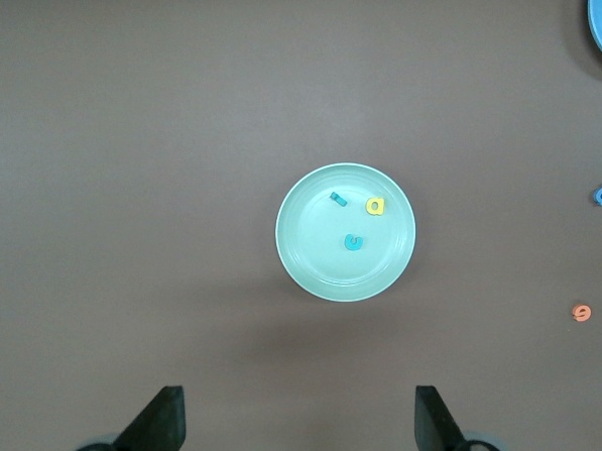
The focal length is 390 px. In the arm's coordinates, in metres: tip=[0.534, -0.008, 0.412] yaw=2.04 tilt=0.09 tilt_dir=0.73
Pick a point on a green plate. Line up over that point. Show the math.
Green plate: at (315, 222)
Going straight down, the gripper lands at: (311, 239)
Offset right in the image ~ 0.006 m
Offset up in the image ~ 0.025 m
Image right, in the arm's axes = (cos(yaw), sin(yaw)) = (cos(2.04), sin(2.04)) = (-0.452, 0.892)
Image up, in the arm's axes = (-sin(yaw), cos(yaw)) = (-0.892, -0.452)
Move = offset right * image right + offset up * image up = 0.006 * (-0.452, 0.892) + 0.025 * (-0.892, -0.452) = (-0.025, -0.006) m
New position = tip + move = (0.534, -0.008) + (-0.025, -0.006) = (0.509, -0.014) m
Distance to move = sqrt((-0.025)**2 + (-0.006)**2) = 0.026 m
Lined up before the move (within 0.02 m)? 0.026 >= 0.02, so no
